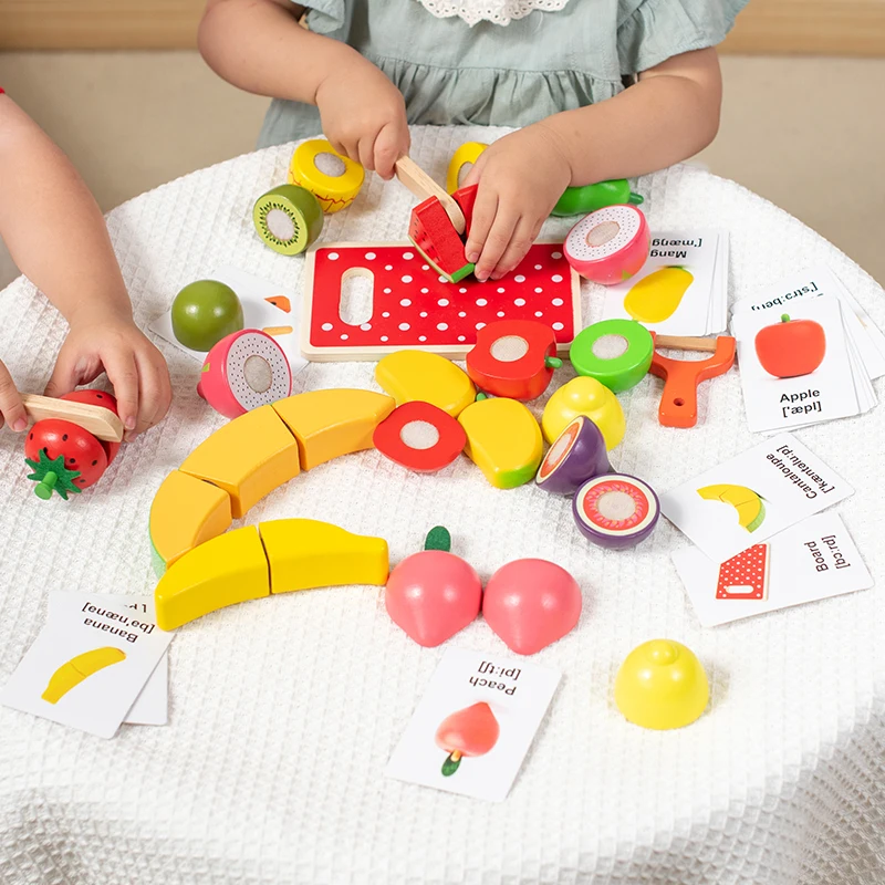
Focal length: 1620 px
Operator: For this image, is the toy lemon @ column 662, row 686 less than 180 cm away from the camera?
Robot: yes
Operator: Is the camera closer to the flashcard @ column 777, row 569 than to pixel column 849, row 297?
Robot: yes
Operator: Estimate the distance from the camera to pixel column 17, row 658.
Robot: about 77.4 cm
Operator: Tell me the distance from the camera to pixel column 87, row 316.
Robot: about 90.5 cm
Operator: From this vantage point, how far off is pixel column 393, row 526?
Robot: about 83.3 cm
